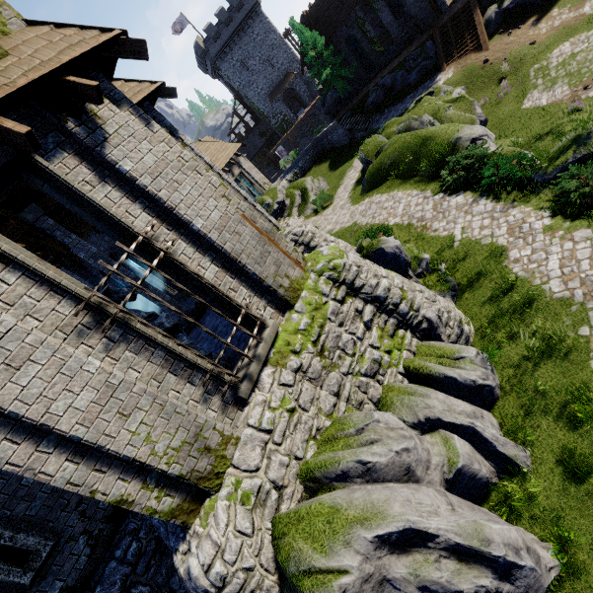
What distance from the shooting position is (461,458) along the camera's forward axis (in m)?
6.12

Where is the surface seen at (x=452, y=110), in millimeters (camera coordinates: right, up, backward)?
(10181, 12139, -20514)

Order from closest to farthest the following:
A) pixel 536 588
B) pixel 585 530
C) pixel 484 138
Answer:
pixel 536 588 → pixel 585 530 → pixel 484 138

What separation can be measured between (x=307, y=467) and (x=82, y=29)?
28.6 ft

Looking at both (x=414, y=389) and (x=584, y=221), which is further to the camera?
(x=584, y=221)

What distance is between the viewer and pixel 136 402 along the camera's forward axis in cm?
479

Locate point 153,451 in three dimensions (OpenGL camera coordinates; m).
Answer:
(-2.15, -2.33, -4.77)

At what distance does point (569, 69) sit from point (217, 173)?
19808mm

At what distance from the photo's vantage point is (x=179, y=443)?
5.02 metres

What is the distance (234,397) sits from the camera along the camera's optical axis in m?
6.01

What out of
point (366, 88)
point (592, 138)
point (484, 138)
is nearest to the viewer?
point (592, 138)

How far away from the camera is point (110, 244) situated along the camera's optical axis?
16620 mm

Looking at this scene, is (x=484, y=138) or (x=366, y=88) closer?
(x=484, y=138)

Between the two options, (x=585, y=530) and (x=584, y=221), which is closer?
(x=585, y=530)

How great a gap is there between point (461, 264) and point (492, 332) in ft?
10.6

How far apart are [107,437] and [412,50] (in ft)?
116

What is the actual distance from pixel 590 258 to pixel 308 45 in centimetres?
3663

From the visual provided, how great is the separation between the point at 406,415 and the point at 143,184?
6979mm

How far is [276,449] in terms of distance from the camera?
5.70m

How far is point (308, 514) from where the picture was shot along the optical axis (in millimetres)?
4878

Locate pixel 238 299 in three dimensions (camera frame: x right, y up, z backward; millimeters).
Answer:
(-1199, -63, -6578)

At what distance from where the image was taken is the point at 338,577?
168 inches

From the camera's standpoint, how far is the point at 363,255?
385 inches
